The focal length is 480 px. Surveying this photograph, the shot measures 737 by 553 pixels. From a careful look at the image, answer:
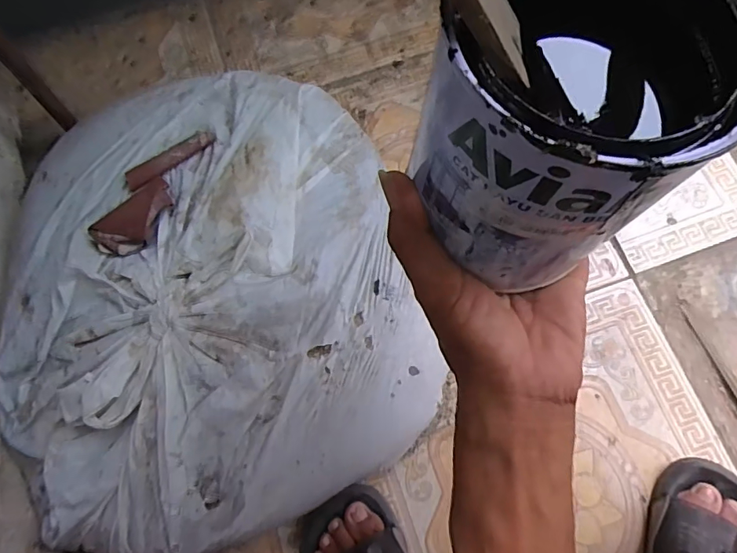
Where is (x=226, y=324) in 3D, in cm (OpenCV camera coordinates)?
(-14.1, 4.8, 47.3)

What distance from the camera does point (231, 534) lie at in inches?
17.78

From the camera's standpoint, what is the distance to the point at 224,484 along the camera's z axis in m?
0.445

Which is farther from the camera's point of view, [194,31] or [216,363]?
[194,31]

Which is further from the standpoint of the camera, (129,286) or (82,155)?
(82,155)

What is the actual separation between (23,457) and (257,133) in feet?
1.333

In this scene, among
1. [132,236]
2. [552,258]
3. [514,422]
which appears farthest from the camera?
[132,236]

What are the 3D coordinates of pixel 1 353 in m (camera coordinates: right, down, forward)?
(-0.375, 0.079, 0.485)

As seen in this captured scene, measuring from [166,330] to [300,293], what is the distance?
5.35 inches

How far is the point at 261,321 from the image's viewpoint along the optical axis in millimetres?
479

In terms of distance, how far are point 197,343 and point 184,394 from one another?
4.9cm

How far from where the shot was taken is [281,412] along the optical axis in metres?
0.460

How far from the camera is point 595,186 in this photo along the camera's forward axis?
0.146 meters

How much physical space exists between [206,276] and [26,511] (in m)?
0.290

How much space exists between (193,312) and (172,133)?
0.211 metres

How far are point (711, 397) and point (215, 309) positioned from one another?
0.551 m

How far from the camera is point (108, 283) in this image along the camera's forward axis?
1.556 feet

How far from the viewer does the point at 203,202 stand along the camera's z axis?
19.92 inches

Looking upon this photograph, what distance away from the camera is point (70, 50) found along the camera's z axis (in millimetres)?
716

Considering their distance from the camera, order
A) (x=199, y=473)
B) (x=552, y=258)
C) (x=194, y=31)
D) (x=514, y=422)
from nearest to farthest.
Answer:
(x=552, y=258), (x=514, y=422), (x=199, y=473), (x=194, y=31)

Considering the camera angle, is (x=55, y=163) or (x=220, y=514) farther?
(x=55, y=163)

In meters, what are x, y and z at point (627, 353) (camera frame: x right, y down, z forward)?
(0.299, 0.090, 0.564)

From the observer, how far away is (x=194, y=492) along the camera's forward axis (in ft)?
1.451
